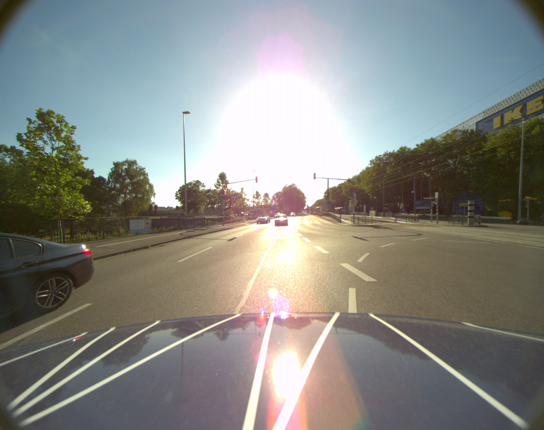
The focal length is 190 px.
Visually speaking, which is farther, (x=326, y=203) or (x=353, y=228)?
(x=326, y=203)

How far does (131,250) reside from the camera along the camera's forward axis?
9.03m

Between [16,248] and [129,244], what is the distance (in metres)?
8.68

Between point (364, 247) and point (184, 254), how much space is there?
8292 mm

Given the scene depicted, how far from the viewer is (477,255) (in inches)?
275

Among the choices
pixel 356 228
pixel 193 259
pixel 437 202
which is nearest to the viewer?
pixel 193 259

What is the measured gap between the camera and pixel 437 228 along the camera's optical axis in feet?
55.9

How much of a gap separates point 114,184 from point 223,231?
39.3m

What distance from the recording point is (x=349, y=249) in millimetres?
8805

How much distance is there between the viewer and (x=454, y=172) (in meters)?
42.3

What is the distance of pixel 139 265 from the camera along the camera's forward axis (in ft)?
22.2

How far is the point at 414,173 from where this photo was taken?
172 feet

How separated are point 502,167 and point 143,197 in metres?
68.6

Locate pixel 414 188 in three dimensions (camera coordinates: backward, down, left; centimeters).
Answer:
(-5884, -887, -4357)

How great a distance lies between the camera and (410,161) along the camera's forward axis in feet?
165

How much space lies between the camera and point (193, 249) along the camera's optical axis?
9398 mm

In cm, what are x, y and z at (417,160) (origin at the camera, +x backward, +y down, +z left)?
(-4947, -1451, -3744)

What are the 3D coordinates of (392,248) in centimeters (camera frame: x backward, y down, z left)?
(-861, 142, -537)

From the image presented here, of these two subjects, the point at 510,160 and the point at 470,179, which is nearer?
the point at 510,160

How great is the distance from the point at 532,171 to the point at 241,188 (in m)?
49.2

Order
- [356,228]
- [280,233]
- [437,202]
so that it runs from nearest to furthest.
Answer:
[280,233] < [356,228] < [437,202]

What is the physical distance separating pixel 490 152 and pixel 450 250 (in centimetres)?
4305

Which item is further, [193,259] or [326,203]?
[326,203]
